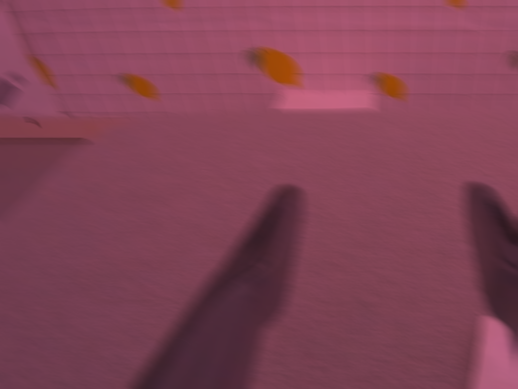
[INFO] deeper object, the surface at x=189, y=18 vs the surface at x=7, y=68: the surface at x=7, y=68
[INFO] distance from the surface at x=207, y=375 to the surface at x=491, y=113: 427 mm
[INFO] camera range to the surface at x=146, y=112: 1138 mm
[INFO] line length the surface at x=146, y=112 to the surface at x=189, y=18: 296 mm
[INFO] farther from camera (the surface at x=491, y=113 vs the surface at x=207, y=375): the surface at x=491, y=113
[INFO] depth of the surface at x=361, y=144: 373 mm
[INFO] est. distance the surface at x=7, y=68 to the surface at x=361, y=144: 1076 mm
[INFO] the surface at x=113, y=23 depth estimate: 993 mm
